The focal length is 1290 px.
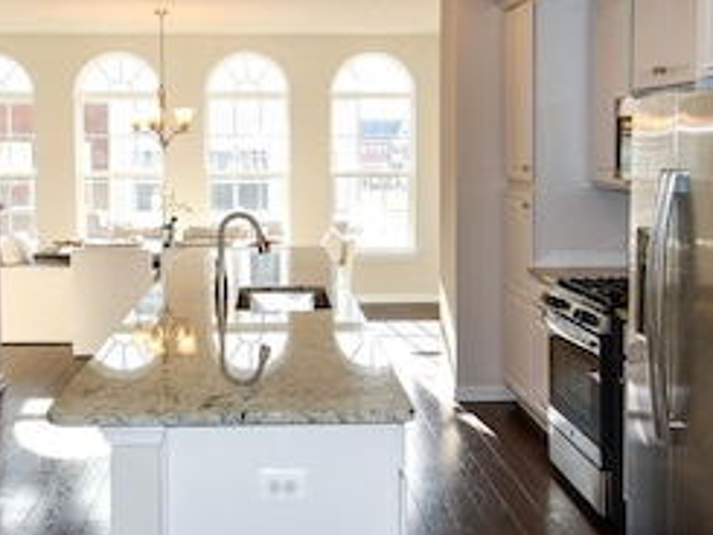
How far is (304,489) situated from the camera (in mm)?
3110

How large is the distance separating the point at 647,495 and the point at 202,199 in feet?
30.0

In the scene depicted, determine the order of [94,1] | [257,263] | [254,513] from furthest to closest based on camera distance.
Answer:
[94,1], [257,263], [254,513]

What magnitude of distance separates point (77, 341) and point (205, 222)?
122 inches

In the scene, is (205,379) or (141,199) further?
(141,199)

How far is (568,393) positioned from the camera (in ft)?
18.4

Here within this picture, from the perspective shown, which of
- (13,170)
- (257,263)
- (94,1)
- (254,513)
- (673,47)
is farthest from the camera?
(13,170)

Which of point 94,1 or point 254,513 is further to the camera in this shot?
point 94,1

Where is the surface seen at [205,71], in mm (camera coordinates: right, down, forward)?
(-1480, -1909, 12505)

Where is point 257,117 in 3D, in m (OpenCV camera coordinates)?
(-0.98, -1.48, 12.70)

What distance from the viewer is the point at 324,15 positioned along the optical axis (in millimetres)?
10929

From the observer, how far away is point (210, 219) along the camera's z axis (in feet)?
41.2

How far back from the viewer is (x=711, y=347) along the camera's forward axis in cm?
341

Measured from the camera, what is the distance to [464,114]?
7.61 m

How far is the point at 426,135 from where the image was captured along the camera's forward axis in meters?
12.9

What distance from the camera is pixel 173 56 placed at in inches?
489

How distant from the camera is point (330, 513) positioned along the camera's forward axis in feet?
10.2

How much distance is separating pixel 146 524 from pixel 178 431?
232mm

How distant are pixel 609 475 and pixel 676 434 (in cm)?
152

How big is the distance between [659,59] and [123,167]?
7.65m

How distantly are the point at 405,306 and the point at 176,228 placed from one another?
2499 mm

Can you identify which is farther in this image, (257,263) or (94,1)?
(94,1)

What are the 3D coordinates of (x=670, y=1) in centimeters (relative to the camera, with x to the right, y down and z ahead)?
(133, -113, 560)
